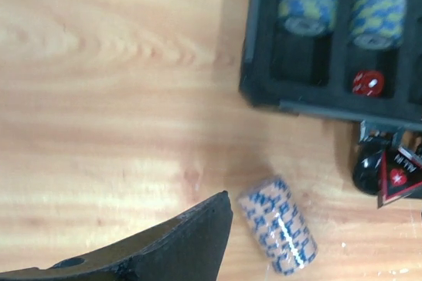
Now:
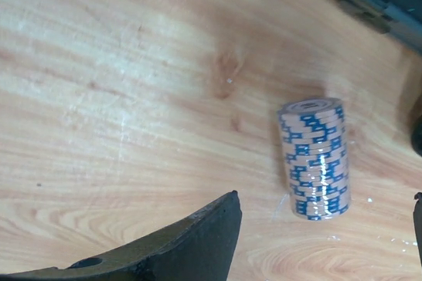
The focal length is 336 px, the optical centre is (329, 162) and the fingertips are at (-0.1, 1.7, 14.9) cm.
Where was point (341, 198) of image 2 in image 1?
[305, 249]
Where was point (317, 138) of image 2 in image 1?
[267, 209]
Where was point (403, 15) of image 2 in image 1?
[293, 103]
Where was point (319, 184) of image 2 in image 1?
[283, 243]
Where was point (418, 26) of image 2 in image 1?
[308, 106]
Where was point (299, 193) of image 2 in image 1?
[271, 255]
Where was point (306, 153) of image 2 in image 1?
[263, 223]
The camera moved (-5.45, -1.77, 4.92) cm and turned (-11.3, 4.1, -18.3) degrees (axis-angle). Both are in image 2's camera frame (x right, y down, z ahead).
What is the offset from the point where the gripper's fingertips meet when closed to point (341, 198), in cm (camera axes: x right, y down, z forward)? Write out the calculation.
Same point in image 1: (305, 249)
Lens distortion: small
Corrected for the turn = (305, 249) rotated by (11.3, -4.1, 18.3) degrees = (267, 167)
Parallax in x = 267 - 341 = -74 px
Pixels from centre = 267 - 329 = -62 px
Depth = (focal length * move right - pixels from centre * move ahead) / parallax = (336 * (-5.45) - (-62) * 4.92) / (-74) = (-1831.2 - (-305.04)) / (-74) = -1526.16 / (-74) = 20.6 cm
Right of the camera = (x - centre x) * depth / focal length = (341 - 329) * 20.6 / 336 = 0.7 cm
Down from the camera = (y - centre y) * depth / focal length = (198 - 162) * 20.6 / 336 = 2.2 cm
From the fingertips = (right, down, depth) - fingertips = (0.7, 2.2, 20.6) - (-0.1, 1.7, 14.9) = (0.8, 0.5, 5.7) cm
Is that point where the fingertips would close? no
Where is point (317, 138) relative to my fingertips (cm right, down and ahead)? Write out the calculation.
Same point in image 1: (267, 209)
Lens distortion: small
Corrected for the turn = (267, 209) rotated by (11.3, -4.1, 18.3) degrees = (241, 118)
Parallax in x = 241 - 317 = -76 px
Pixels from centre = 241 - 329 = -88 px
Depth = (focal length * move right - pixels from centre * move ahead) / parallax = (336 * (-5.45) - (-88) * 4.92) / (-76) = (-1831.2 - (-432.96)) / (-76) = -1398.24 / (-76) = 18.4 cm
Right of the camera = (x - centre x) * depth / focal length = (317 - 329) * 18.4 / 336 = -0.7 cm
Down from the camera = (y - centre y) * depth / focal length = (138 - 162) * 18.4 / 336 = -1.3 cm
From the fingertips = (right, down, depth) - fingertips = (-0.7, -1.3, 18.4) - (-0.1, 1.7, 14.9) = (-0.6, -3.0, 3.5) cm
Is that point where the fingertips would close? no
